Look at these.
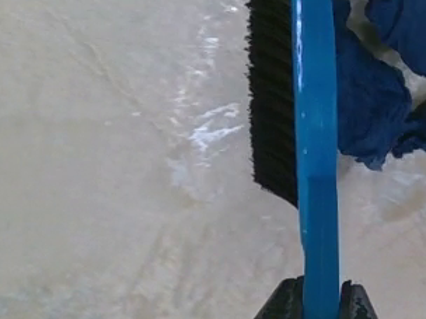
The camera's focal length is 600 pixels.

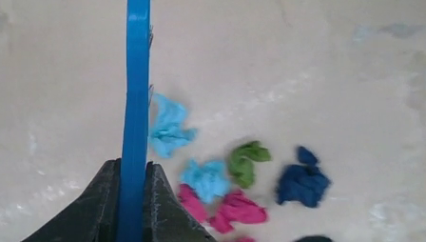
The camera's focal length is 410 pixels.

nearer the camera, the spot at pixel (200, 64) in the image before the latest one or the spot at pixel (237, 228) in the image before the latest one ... The spot at pixel (200, 64) in the image before the latest one
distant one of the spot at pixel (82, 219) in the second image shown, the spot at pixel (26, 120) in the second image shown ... The spot at pixel (26, 120) in the second image shown
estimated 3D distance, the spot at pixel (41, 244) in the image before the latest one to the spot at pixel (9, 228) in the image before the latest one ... 14 millimetres
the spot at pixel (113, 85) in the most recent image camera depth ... 395 millimetres
